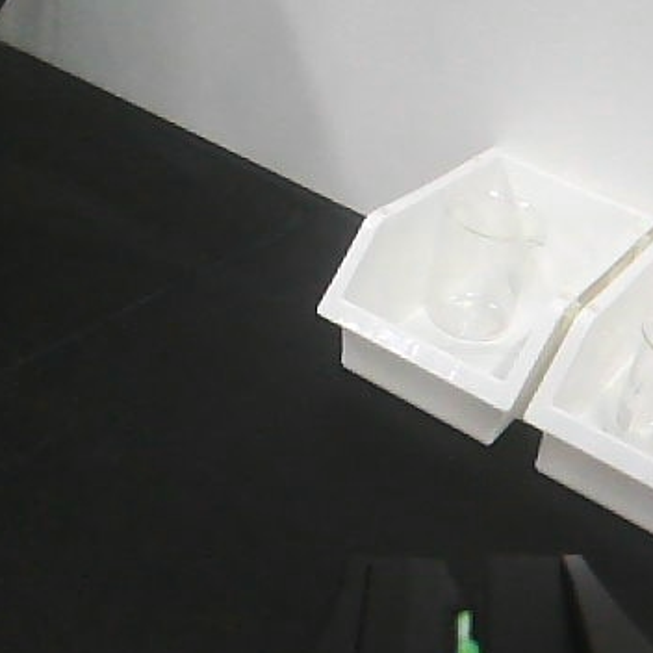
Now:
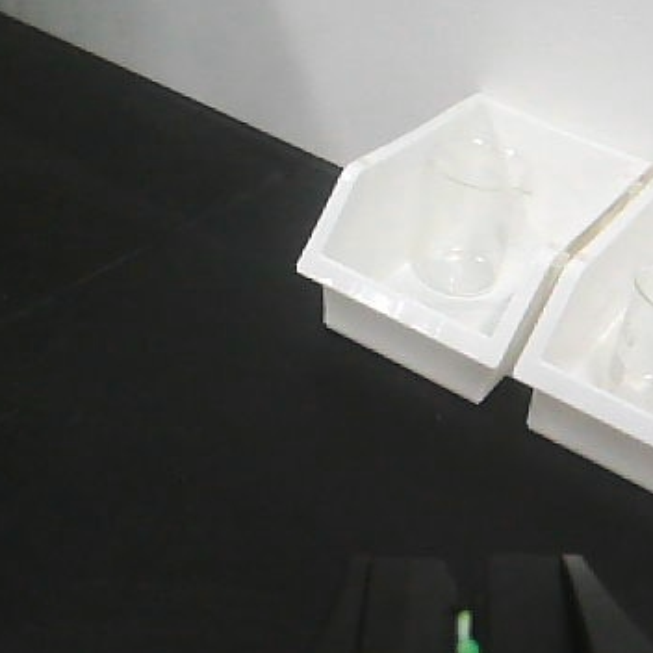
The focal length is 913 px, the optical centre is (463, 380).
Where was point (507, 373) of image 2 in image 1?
[518, 417]
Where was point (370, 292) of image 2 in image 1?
[386, 334]
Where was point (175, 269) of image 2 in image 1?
[199, 309]
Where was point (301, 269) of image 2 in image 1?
[321, 312]
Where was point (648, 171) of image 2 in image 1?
out of view
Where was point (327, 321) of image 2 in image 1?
[344, 362]
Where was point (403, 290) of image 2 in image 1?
[418, 333]
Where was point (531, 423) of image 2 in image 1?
[540, 466]
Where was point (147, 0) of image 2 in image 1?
[179, 51]
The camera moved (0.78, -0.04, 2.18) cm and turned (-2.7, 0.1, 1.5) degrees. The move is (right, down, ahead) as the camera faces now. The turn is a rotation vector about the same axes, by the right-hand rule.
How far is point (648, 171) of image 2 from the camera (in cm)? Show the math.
Match in image 1: out of view, so can't triangulate
Depth ≈ 69.1 cm
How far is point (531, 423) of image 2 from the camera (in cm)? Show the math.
Match in image 1: (540, 466)
Lens distortion: small
Corrected for the turn = (540, 466) rotated by (2.7, -0.1, -1.5) degrees = (540, 421)
Parallax in x = 540 - 531 = 9 px, too small to triangulate
Depth ≈ 60.1 cm
